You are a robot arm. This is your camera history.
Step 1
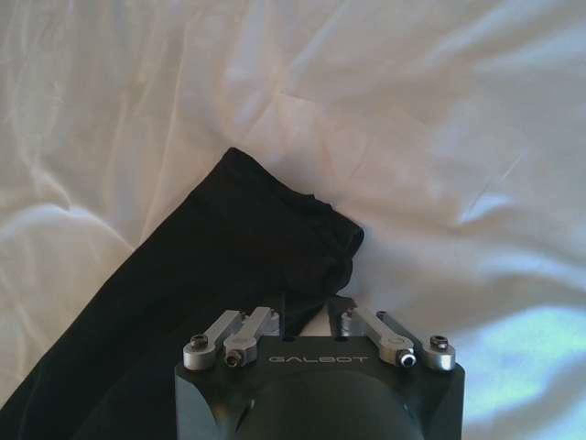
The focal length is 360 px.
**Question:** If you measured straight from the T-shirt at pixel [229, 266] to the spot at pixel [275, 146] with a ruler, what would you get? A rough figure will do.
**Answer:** ~0.11 m

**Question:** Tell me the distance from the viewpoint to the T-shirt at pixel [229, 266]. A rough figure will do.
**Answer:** ~0.28 m

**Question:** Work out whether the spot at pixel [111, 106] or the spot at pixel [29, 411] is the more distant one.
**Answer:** the spot at pixel [111, 106]

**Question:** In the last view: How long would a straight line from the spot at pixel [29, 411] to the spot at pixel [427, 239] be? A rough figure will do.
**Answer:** ~0.34 m

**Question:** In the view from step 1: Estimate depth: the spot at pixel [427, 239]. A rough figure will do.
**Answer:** ~0.24 m

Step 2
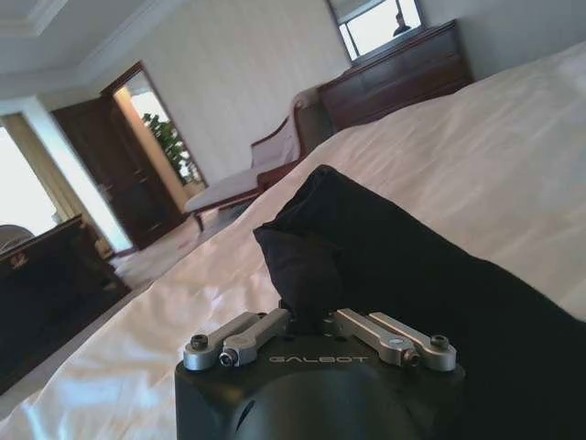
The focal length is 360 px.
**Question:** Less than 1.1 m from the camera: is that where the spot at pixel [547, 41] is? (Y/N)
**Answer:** N

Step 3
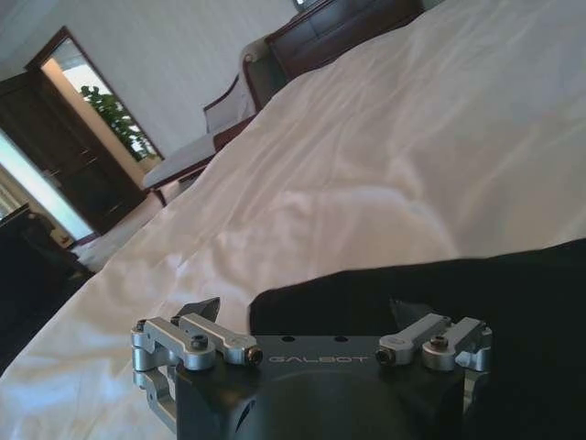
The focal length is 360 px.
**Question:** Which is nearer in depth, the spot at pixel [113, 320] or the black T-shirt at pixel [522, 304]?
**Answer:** the black T-shirt at pixel [522, 304]

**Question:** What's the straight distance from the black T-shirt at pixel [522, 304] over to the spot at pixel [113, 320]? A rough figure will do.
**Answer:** ~0.47 m

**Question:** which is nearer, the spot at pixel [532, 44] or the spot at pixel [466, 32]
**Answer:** the spot at pixel [532, 44]

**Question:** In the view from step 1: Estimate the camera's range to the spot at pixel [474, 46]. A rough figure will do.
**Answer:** ~0.26 m

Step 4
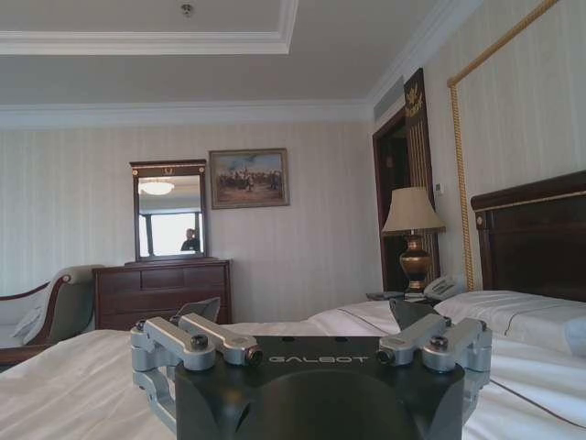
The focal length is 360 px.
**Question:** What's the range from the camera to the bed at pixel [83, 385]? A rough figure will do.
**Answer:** ~0.95 m

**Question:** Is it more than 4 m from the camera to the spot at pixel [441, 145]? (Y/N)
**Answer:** N

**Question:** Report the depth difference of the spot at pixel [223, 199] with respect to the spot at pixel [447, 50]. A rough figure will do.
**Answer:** ~1.24 m

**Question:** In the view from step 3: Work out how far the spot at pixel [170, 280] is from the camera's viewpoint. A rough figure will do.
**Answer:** ~0.52 m

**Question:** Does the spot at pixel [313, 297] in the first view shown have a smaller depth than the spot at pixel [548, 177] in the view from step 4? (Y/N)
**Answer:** Y

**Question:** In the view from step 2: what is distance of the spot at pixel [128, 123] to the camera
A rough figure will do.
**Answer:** ~4.75 m

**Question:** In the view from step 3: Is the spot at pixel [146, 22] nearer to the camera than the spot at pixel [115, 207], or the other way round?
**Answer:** the spot at pixel [146, 22]

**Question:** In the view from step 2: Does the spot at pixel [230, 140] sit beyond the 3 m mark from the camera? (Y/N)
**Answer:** Y

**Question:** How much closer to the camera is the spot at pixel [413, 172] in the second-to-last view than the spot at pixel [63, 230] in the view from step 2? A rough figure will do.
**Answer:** 2.44 m

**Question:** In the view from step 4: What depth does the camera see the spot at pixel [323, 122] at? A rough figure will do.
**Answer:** ~3.76 m

